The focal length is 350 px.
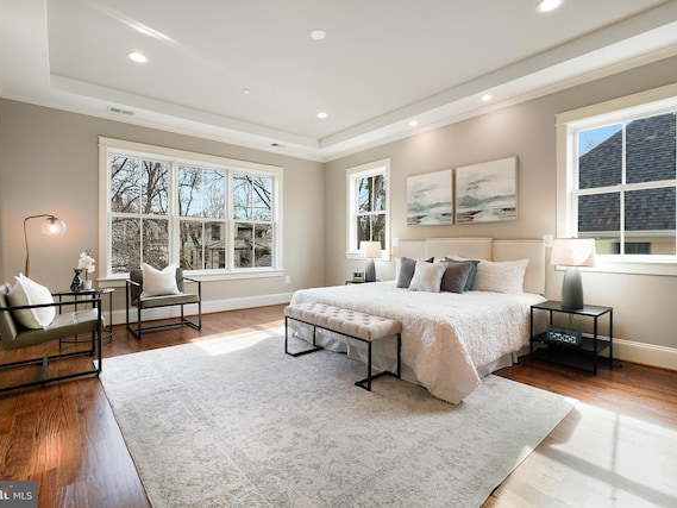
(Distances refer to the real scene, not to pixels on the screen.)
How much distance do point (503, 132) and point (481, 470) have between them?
12.4ft

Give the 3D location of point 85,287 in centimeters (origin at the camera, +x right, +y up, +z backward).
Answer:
(-287, -38, -395)

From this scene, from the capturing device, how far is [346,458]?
1823mm

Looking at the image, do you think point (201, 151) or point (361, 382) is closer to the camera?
point (361, 382)

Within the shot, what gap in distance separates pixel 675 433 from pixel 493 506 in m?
1.44

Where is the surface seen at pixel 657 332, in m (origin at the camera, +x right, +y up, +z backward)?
(2.89, -0.71, -3.20)

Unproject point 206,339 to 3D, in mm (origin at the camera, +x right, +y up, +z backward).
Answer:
(-1541, -1000, -4077)

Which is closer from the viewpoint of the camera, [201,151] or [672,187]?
[672,187]

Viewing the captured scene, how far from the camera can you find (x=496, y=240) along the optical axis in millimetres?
4270

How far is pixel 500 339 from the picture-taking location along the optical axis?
3025 millimetres

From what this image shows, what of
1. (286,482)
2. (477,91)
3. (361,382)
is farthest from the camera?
(477,91)

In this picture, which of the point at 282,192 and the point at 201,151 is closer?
the point at 201,151

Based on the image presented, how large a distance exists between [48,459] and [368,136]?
5191mm

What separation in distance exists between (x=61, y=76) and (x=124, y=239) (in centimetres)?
206

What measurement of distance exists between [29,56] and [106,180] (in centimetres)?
170

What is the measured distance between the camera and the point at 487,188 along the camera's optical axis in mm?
4367

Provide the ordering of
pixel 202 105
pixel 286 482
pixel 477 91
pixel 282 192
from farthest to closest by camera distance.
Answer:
pixel 282 192 → pixel 202 105 → pixel 477 91 → pixel 286 482

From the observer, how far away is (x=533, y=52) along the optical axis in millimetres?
3432

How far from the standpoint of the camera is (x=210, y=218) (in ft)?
18.6

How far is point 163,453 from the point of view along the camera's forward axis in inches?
73.3

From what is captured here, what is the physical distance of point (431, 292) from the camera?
12.6ft

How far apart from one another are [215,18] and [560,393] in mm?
4044

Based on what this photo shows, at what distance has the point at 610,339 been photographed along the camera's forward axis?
3235 millimetres
